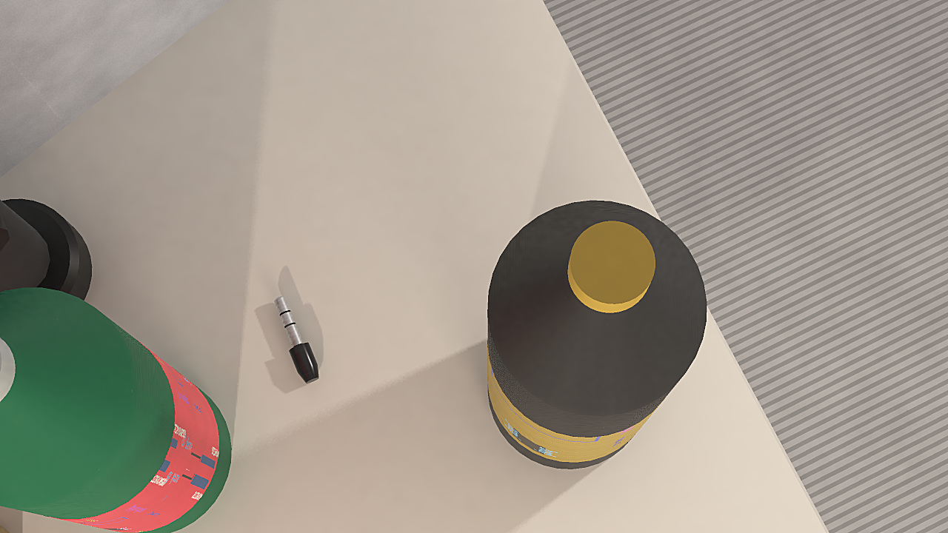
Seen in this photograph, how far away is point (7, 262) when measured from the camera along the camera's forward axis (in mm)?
767

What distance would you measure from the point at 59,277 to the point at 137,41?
14.0cm

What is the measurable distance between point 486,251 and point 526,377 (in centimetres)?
26.1

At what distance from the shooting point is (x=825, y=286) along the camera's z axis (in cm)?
167.0

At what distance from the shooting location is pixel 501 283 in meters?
0.607

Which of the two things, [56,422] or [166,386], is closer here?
[56,422]

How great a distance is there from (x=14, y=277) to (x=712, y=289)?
1013mm

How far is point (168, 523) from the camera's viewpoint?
78.3cm

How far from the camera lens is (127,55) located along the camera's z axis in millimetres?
858

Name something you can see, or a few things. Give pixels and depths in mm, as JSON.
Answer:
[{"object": "bottle", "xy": [589, 330], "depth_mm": 564}]

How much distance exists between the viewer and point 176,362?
0.845 metres

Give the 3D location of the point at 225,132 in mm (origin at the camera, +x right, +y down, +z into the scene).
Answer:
(-142, -76, 874)

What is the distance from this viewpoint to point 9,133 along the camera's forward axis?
0.835 meters

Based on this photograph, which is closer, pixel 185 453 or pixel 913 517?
pixel 185 453

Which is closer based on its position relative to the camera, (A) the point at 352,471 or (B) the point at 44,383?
(B) the point at 44,383

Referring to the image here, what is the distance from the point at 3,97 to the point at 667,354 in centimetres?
40.1

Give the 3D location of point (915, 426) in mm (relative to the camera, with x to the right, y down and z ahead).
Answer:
(472, 171, 1635)

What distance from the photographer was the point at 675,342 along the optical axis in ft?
1.936
